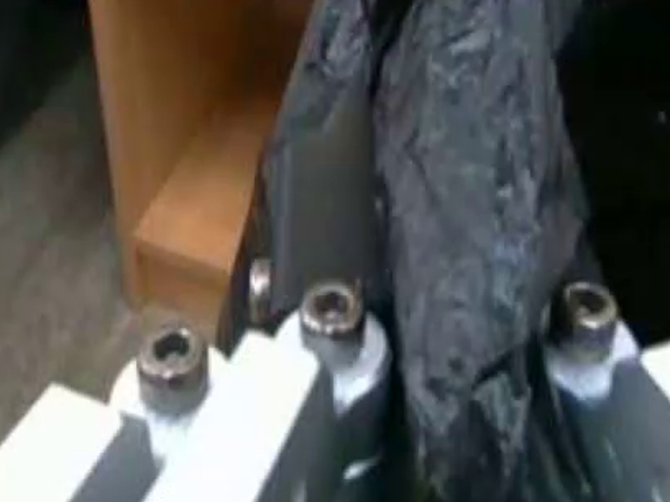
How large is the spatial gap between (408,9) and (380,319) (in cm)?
3.5

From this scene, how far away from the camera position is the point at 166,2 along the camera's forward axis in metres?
0.625

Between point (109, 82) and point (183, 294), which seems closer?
point (109, 82)

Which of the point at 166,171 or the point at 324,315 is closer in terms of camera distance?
the point at 324,315

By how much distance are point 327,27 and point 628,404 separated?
0.063 m

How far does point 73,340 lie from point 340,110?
618 millimetres

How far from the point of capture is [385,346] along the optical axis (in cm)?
10.1

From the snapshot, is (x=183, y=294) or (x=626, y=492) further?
(x=183, y=294)

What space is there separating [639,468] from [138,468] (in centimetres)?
5.3

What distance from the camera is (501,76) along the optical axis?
0.104 m

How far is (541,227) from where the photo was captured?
99mm

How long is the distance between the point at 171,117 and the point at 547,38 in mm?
604

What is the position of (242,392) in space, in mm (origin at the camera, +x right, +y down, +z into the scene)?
(-10, 11, 86)

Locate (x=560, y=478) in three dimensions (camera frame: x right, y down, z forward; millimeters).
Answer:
(26, 19, 94)

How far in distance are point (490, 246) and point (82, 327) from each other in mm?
649

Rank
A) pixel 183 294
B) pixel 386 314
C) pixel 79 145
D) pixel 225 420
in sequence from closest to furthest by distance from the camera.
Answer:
pixel 225 420, pixel 386 314, pixel 183 294, pixel 79 145

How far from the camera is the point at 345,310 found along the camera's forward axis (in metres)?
0.100

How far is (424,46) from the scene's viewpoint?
4.28 inches

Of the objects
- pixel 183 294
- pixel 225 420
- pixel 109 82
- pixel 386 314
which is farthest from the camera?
pixel 183 294

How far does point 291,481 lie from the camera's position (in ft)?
0.275

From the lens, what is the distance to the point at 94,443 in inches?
3.19

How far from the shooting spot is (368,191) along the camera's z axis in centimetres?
11.2

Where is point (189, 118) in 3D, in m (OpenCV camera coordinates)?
(-0.132, -0.091, 0.716)
